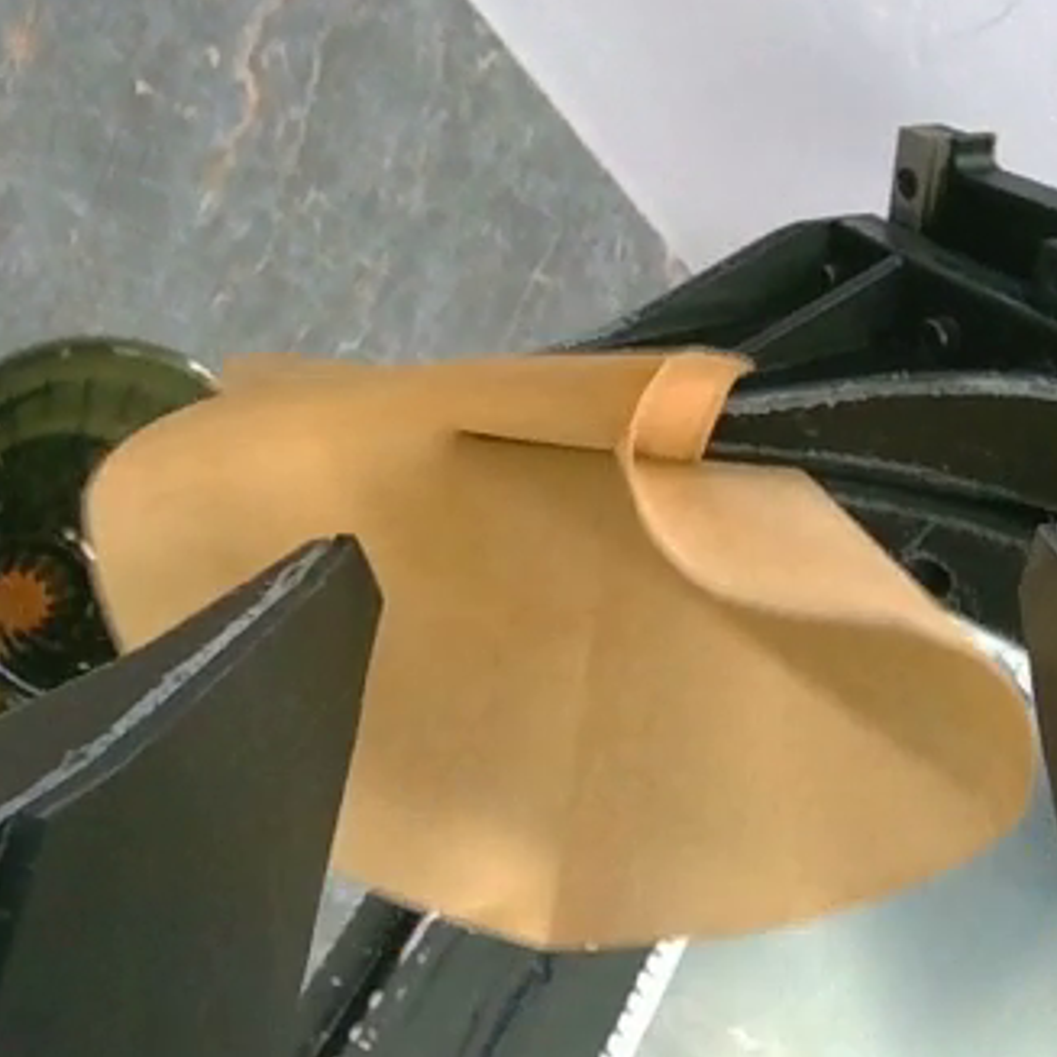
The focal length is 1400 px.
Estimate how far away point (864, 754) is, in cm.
18.5
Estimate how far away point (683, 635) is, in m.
0.187
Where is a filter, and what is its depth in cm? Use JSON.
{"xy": [612, 667], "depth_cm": 18.8}
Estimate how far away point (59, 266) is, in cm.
59.5
